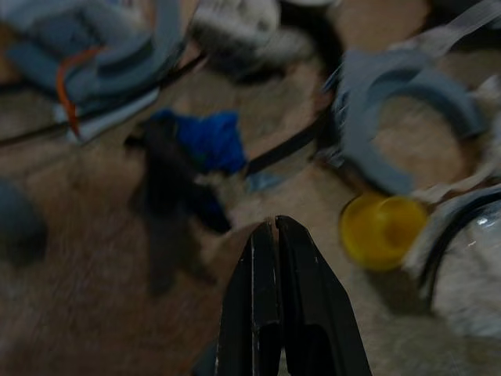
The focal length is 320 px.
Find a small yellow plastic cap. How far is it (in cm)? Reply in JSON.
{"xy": [382, 229], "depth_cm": 11.9}
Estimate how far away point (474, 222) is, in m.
0.114
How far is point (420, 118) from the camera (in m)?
0.145
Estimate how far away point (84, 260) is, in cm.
10.4
